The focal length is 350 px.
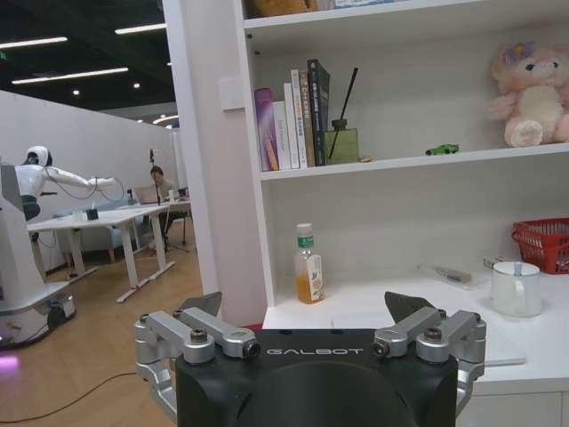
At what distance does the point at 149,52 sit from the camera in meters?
5.98

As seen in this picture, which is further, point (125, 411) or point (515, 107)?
point (125, 411)

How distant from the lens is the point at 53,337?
2.56m

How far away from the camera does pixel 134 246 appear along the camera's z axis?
4.85m

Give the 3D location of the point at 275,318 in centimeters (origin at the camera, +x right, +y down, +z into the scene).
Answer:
(-2.5, 23.9, 83.5)

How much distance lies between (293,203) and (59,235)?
13.827 feet

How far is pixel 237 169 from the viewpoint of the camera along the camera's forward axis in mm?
1082

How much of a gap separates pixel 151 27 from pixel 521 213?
6.18 m

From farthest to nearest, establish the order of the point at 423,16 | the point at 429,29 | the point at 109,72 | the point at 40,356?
the point at 109,72, the point at 40,356, the point at 429,29, the point at 423,16

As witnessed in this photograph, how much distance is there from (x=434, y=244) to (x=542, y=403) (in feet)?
1.90

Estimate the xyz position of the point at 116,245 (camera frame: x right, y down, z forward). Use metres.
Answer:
(-2.163, 0.348, 4.471)

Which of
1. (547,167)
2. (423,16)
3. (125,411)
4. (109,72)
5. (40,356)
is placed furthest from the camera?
(109,72)

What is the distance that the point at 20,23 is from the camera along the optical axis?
544.6 centimetres

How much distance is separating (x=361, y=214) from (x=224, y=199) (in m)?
0.43

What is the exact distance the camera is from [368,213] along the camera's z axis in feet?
3.53

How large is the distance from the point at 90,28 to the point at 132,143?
1925 mm

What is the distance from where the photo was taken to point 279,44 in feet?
3.00

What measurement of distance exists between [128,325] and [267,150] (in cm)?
228.7

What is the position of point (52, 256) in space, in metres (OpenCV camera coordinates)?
(-2.822, 0.469, 4.212)

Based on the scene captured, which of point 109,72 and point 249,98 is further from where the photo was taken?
point 109,72

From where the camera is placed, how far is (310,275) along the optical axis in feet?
2.87

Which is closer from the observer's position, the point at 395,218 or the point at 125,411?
the point at 395,218

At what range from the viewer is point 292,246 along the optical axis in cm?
110.3
